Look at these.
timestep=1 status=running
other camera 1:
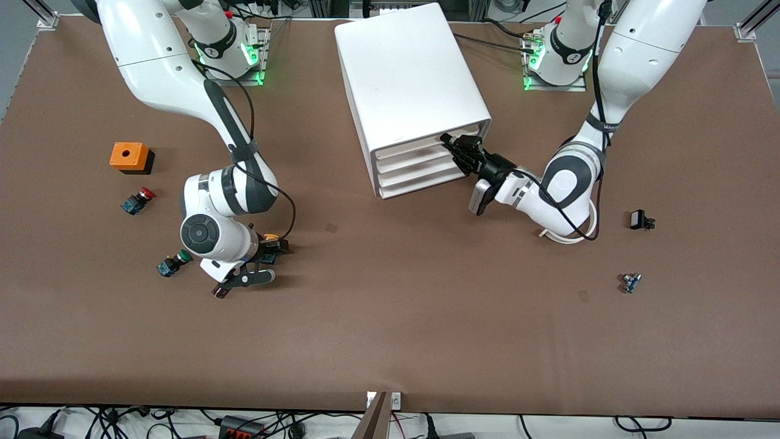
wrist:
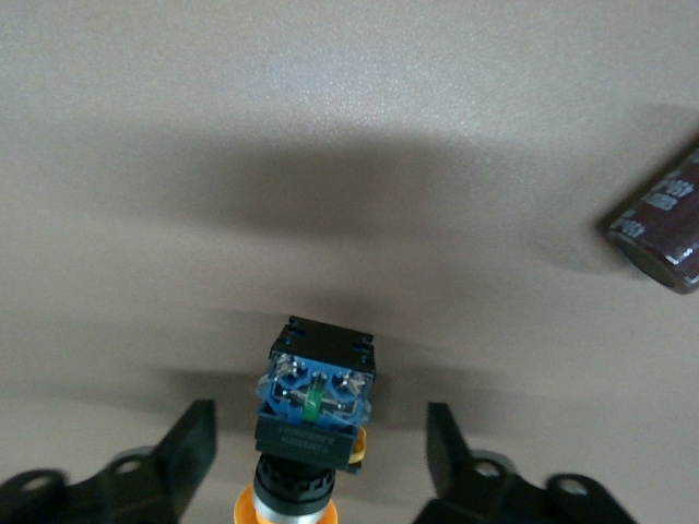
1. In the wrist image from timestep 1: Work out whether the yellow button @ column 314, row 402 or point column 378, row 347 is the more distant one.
point column 378, row 347
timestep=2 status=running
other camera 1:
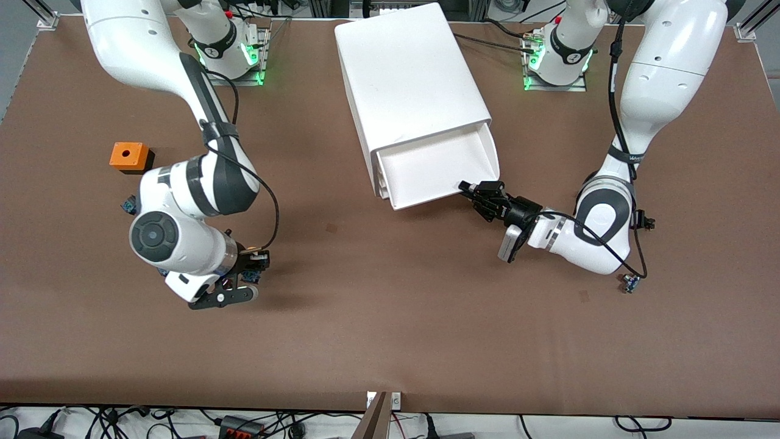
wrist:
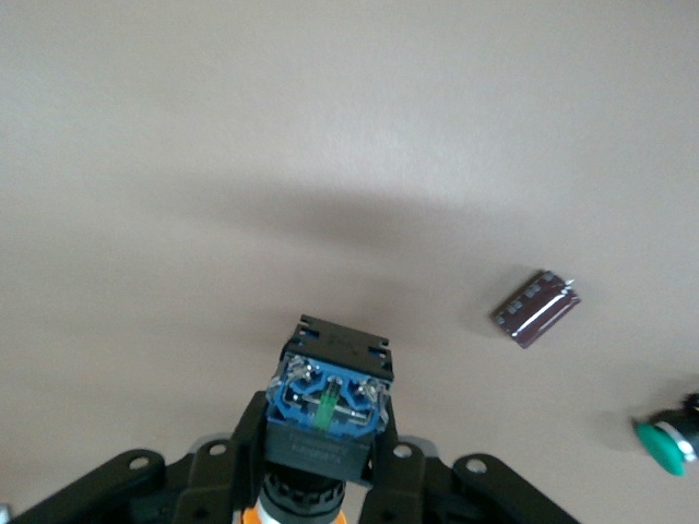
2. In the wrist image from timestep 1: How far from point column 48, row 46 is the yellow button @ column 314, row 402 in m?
0.143
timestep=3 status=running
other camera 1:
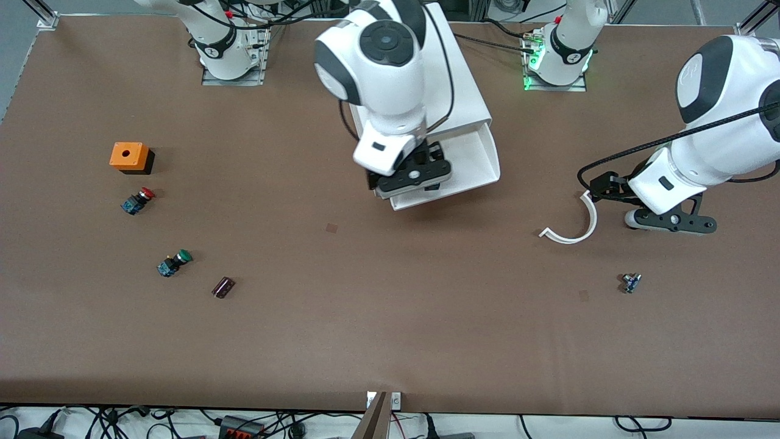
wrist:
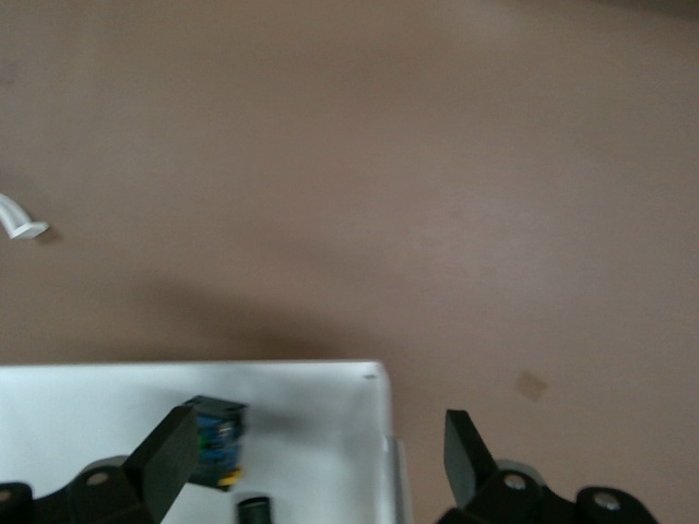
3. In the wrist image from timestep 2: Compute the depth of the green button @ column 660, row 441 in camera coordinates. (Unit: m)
0.300
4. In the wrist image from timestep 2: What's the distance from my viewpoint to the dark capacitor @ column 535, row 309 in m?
0.283
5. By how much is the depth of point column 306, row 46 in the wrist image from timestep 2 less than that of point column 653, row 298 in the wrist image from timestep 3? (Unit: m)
0.160
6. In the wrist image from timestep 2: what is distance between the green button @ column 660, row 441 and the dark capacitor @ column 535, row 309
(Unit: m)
0.138
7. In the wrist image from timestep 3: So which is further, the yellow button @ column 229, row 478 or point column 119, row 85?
point column 119, row 85
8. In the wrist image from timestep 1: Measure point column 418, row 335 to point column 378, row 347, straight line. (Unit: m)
0.016
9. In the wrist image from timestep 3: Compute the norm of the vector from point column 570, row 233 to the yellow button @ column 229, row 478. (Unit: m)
0.400
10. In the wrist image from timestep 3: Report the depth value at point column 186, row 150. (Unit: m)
0.479
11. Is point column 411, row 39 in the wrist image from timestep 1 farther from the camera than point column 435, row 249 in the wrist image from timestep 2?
no
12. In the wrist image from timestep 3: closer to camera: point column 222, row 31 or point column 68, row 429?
point column 68, row 429
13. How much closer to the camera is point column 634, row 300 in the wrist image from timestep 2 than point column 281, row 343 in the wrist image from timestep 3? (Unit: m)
0.166
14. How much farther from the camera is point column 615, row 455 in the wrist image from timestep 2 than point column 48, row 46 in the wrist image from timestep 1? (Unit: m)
0.191
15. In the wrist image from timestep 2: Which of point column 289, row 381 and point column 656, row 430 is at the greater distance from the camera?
point column 656, row 430
